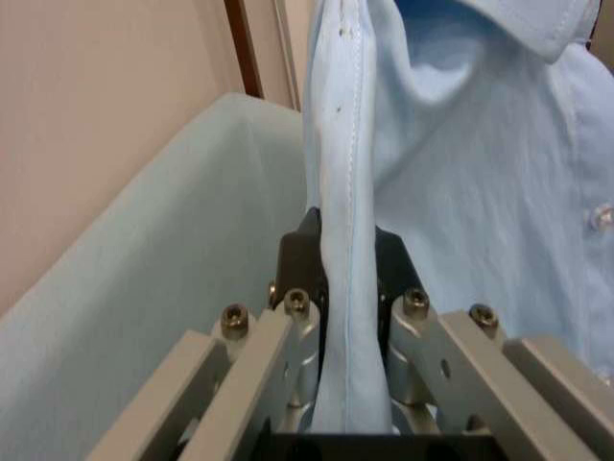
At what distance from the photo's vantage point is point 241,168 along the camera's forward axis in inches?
29.04

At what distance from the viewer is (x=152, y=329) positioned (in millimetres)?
533

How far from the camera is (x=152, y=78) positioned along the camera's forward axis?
23.66 inches

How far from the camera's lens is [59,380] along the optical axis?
411mm

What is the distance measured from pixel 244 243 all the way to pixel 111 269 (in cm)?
30.4

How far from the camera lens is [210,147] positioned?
66.8 cm

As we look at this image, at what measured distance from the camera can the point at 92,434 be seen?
1.463ft

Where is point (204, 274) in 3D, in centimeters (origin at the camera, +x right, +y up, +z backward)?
(-20.6, -6.4, -63.8)

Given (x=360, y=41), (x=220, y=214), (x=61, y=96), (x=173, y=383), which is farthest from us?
(x=220, y=214)

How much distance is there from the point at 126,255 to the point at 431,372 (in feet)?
1.75

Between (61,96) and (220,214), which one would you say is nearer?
(61,96)

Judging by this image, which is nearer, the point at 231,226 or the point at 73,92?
the point at 73,92

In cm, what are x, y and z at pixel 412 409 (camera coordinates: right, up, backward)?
(3.3, -4.1, -9.6)

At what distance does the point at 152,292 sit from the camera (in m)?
0.53

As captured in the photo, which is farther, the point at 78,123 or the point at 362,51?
the point at 78,123

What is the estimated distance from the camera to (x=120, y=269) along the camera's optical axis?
0.49 metres

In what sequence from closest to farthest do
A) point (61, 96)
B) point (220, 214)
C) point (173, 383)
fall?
point (173, 383) < point (61, 96) < point (220, 214)

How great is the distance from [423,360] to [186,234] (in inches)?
22.79

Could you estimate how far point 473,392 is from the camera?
6.9 cm

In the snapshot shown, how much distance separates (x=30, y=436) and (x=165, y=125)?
17.21 inches

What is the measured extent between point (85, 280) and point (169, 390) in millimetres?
493

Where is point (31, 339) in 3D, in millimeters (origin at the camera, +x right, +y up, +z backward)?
(-354, -103, -397)

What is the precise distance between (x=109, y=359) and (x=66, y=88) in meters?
0.31
